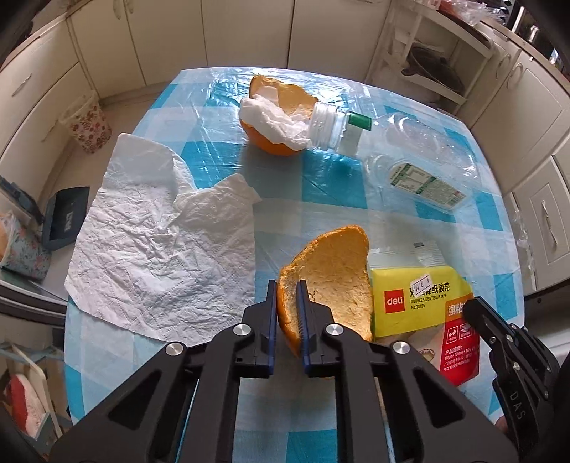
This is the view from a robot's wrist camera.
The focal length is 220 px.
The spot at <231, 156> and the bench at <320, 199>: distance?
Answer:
approx. 87 mm
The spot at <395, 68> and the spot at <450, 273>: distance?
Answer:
approx. 827 mm
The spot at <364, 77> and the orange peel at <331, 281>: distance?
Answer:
approx. 1057 mm
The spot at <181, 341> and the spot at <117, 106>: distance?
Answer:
approx. 1382 mm
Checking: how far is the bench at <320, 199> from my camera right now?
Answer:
approx. 173 mm
